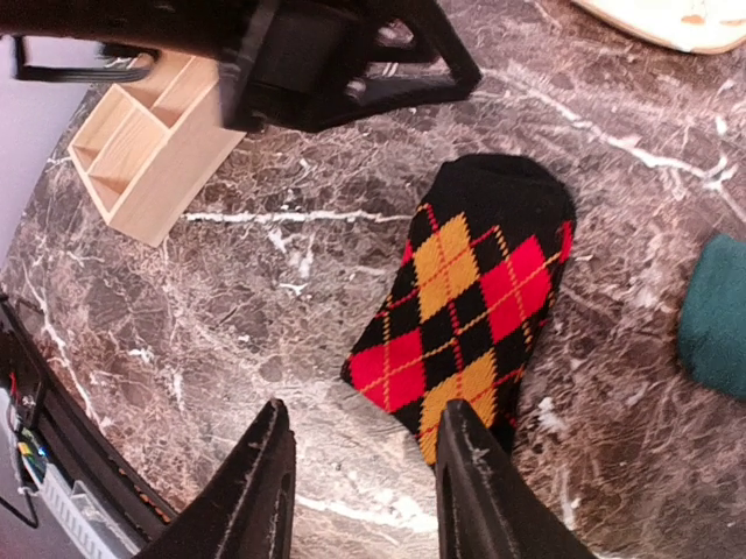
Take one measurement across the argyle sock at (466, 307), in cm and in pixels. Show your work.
Actual size ≈ 7.8 cm
Endpoints: (393, 286), (540, 329)
Size in pixels = √((540 - 393)² + (329 - 286)²) = 153 px
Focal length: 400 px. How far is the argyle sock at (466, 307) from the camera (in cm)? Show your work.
Distance = focal length · actual size / size in pixels = 400 · 7.8 / 153 = 20.4 cm
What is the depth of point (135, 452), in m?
0.250
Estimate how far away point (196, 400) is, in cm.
24.3
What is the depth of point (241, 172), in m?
0.279
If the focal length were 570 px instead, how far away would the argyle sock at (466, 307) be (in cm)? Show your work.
Distance = focal length · actual size / size in pixels = 570 · 7.8 / 153 = 29.1 cm
